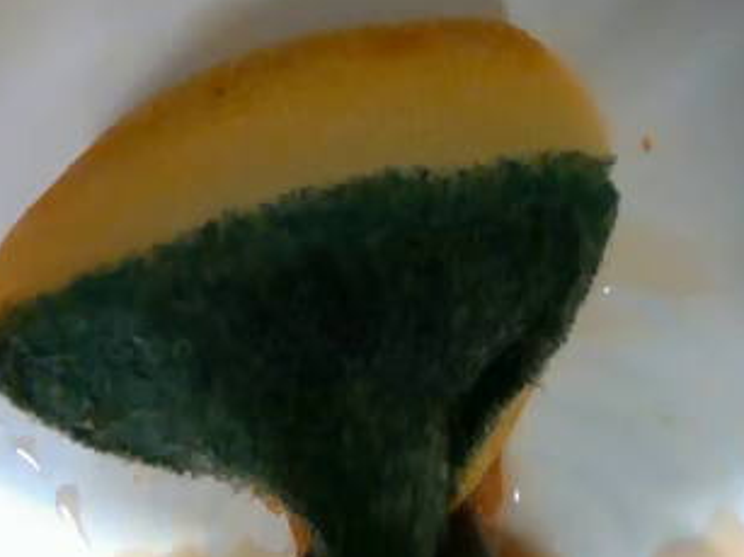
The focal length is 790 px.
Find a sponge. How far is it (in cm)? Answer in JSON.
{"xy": [284, 289], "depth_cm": 6.8}
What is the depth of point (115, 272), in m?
0.07
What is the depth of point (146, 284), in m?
0.07
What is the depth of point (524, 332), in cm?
7.3
